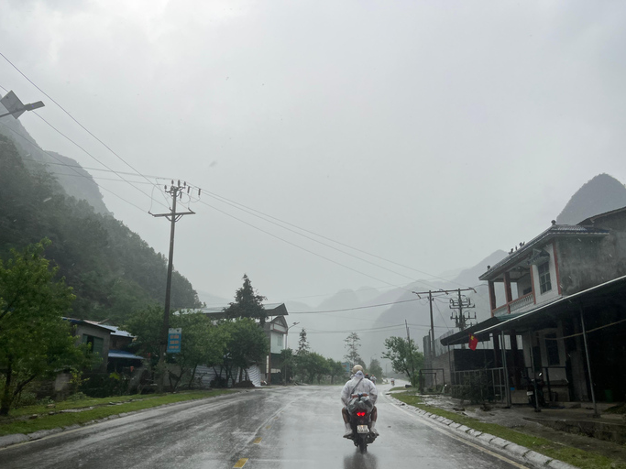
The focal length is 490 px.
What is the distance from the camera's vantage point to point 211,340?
113ft

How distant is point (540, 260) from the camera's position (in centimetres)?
2532

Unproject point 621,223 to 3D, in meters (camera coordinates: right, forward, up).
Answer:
(15.18, 24.09, 0.52)

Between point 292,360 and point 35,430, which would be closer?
point 35,430

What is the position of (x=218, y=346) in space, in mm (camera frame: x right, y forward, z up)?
(-6922, 35823, -8230)

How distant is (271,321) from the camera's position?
2642 inches

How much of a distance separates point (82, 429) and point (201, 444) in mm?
4972

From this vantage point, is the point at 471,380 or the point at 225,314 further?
the point at 225,314

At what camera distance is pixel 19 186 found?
58179mm

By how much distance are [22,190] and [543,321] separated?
192 feet

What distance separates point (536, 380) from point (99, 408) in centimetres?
1628

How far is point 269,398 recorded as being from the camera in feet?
92.9

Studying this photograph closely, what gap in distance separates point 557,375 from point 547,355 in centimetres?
135

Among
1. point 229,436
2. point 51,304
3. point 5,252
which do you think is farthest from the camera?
point 5,252

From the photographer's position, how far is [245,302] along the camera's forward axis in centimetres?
6057

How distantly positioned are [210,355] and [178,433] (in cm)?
2309

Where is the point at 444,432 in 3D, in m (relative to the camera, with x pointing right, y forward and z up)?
(3.48, 13.00, -5.27)

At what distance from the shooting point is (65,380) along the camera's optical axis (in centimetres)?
2610

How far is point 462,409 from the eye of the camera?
19548 mm

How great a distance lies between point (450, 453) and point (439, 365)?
32.6m

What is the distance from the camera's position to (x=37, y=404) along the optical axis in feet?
69.7

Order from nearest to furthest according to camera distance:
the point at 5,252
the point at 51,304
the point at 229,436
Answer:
1. the point at 229,436
2. the point at 51,304
3. the point at 5,252

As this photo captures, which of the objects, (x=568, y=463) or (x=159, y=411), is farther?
(x=159, y=411)
